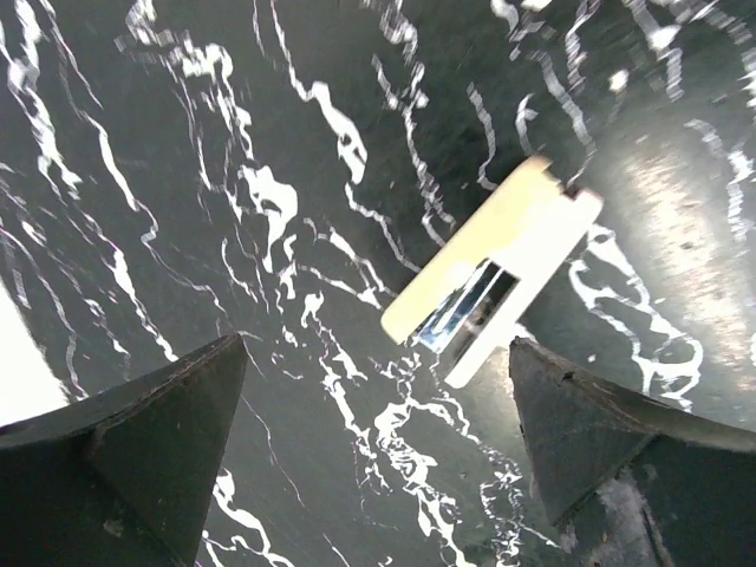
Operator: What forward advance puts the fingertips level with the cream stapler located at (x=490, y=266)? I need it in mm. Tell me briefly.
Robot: Approximately 60 mm.
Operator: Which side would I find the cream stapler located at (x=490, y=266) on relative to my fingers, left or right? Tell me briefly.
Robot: From what I can see, right.
